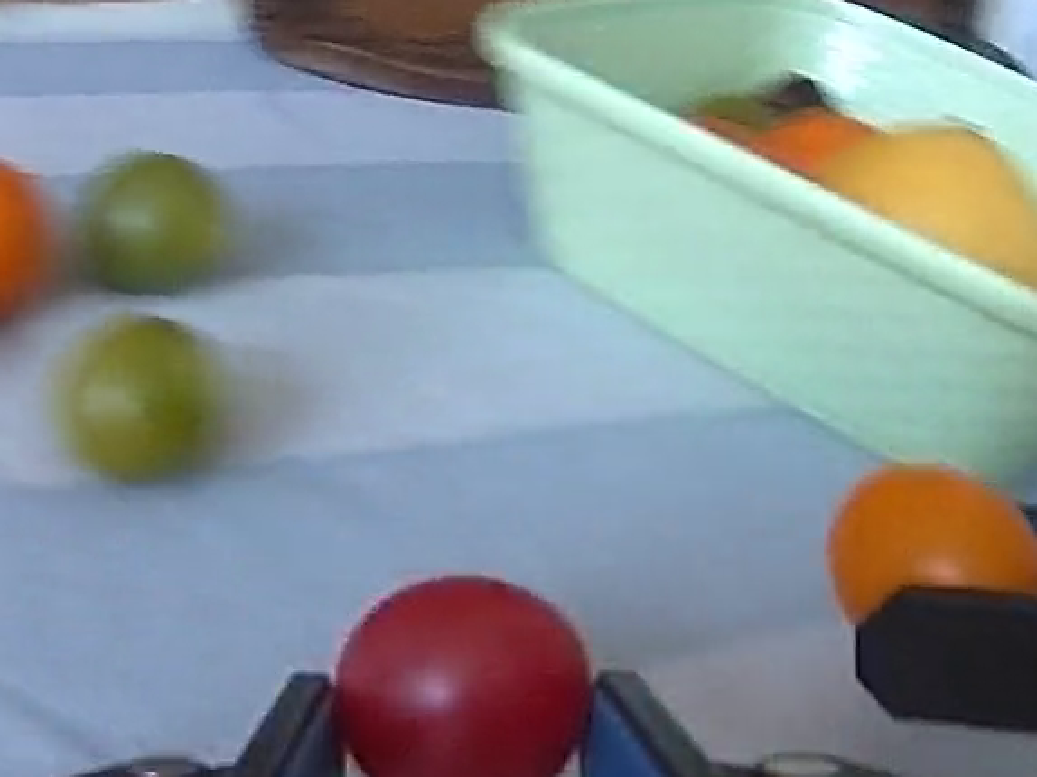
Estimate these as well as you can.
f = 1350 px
### If only the right half of the picture were kept, would the green fruit at 141,402 be cropped out?
a. yes
b. no
a.

### Would cropping away the left half of the photo leave the yellow fruit at 945,183 in it?
a. no
b. yes
b.

### A laser rangefinder at the camera fires one pulse that strikes both the red tomato at 463,687 and the yellow fruit at 945,183. Does the reflection off the red tomato at 463,687 come back later?
a. no
b. yes
a.

### Someone behind the camera is looking at the green fruit at 141,402. Which way should they turn their head to see the yellow fruit at 945,183, right or left?
a. left
b. right
b.

### Suppose a laser rangefinder on the camera measures both. Which reflection returns sooner, the red tomato at 463,687 or the yellow fruit at 945,183?
a. the red tomato
b. the yellow fruit
a.

